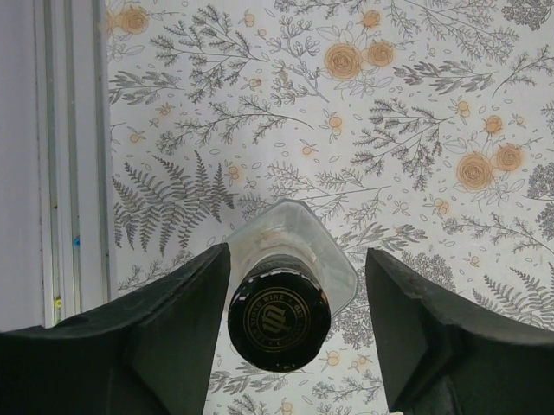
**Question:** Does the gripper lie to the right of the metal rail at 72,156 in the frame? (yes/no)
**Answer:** Yes.

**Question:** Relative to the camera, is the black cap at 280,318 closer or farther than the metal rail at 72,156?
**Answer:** Closer.

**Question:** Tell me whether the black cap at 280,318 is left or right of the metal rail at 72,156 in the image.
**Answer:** Right.

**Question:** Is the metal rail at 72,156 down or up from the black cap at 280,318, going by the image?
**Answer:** Up.

